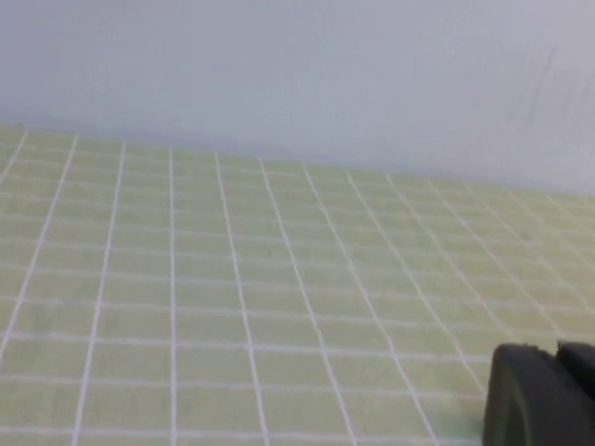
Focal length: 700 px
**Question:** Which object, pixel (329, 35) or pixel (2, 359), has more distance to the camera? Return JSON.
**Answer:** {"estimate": "pixel (329, 35)"}

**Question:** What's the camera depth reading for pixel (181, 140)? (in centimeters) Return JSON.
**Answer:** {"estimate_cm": 75.3}

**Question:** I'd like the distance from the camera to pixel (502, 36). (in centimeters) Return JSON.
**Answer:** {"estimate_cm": 76.2}

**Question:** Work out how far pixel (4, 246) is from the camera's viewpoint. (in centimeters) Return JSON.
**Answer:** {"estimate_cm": 50.3}

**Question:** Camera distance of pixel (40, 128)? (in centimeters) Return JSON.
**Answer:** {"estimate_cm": 72.5}

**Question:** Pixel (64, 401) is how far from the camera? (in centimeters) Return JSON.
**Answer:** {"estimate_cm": 36.9}

